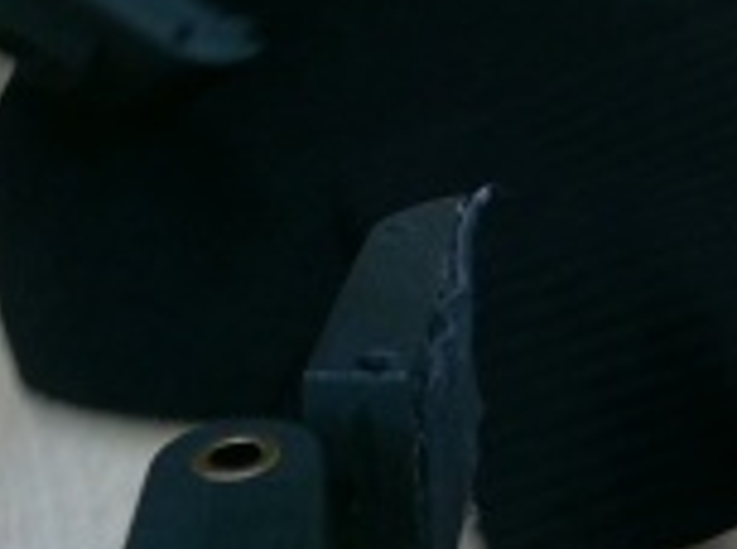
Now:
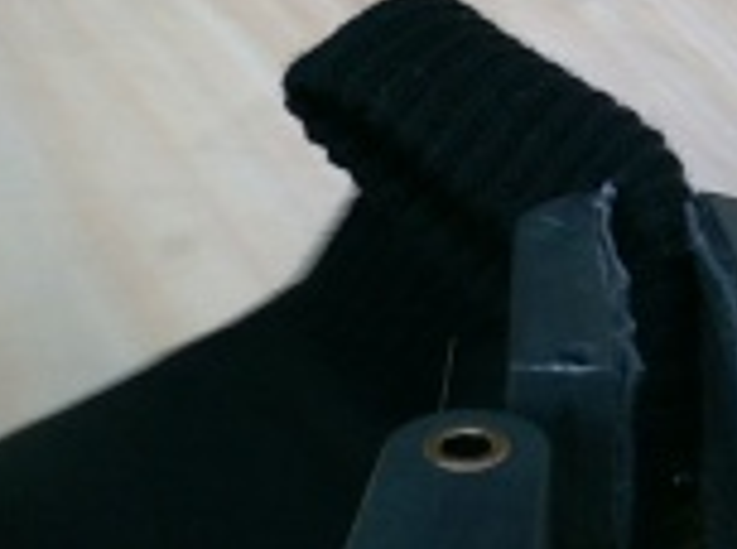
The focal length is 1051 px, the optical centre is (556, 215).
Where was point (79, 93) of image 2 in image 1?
out of view
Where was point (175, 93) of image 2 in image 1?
out of view
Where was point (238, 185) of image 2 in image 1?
out of view
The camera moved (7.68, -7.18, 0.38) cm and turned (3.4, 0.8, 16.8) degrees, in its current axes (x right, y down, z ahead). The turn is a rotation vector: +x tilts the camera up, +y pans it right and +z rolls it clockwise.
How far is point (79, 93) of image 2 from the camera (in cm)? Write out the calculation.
Match in image 1: out of view, so can't triangulate
Estimated depth: about 23.4 cm
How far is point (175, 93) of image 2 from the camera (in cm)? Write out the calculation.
Match in image 1: out of view, so can't triangulate
Estimated depth: about 22.9 cm
